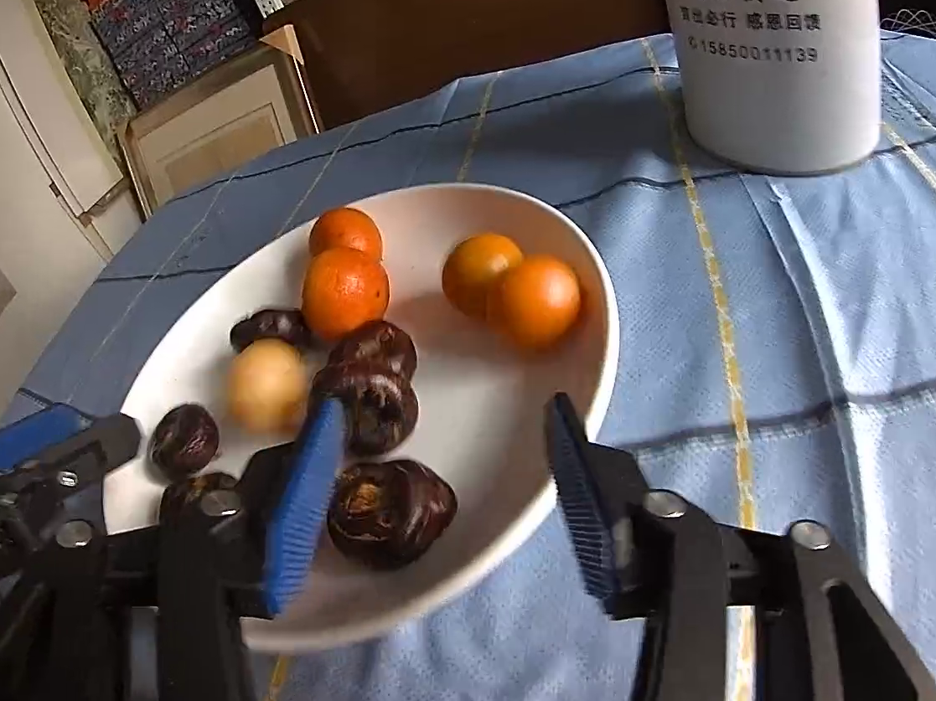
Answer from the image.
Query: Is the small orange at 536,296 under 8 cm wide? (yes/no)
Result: yes
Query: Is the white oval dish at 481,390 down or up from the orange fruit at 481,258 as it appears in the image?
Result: down
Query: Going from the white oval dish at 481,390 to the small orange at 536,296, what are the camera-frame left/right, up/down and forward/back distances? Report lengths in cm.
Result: right 2.0 cm, up 4.0 cm and back 1.7 cm
